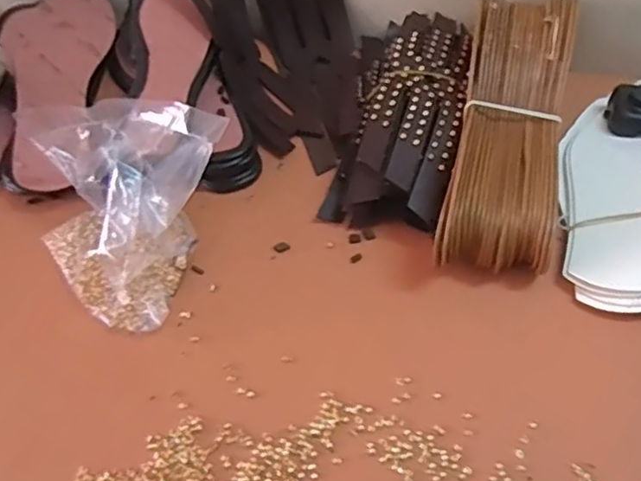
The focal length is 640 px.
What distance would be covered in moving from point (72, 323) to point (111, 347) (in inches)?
1.29

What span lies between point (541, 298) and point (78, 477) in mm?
320

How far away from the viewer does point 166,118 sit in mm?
435

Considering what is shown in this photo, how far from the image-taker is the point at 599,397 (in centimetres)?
38.8

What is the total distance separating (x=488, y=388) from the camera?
1.310ft

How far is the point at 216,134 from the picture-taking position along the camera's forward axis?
0.424m

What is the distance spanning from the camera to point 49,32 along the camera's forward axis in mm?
608

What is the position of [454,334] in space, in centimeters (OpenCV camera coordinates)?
(9.5, 6.6, 42.8)

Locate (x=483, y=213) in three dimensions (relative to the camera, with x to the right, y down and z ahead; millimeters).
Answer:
(113, -17, 423)

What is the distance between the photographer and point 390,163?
456 millimetres

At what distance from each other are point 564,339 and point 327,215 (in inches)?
7.80

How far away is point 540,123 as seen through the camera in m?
0.465

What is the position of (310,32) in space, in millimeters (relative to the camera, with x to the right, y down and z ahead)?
(-4, -188, 603)

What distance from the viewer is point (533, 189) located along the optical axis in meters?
0.431

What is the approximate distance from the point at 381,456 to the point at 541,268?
0.565 feet

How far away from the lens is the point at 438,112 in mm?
476

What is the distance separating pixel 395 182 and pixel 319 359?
0.136 metres
